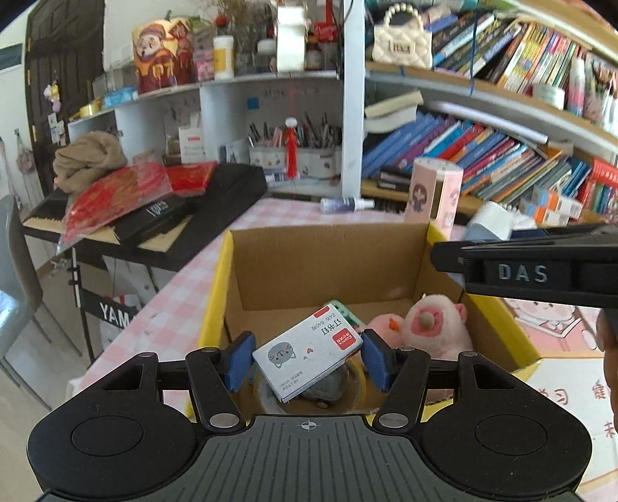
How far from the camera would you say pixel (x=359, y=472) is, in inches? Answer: 1.7 inches
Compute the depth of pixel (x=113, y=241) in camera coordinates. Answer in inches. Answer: 19.9 inches
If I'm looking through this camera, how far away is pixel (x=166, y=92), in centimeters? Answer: 64.9 centimeters
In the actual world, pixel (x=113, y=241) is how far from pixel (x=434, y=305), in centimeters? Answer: 59.6 centimeters
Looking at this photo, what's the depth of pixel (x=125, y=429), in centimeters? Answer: 4.9 centimeters
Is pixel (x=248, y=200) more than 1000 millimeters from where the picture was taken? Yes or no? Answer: no
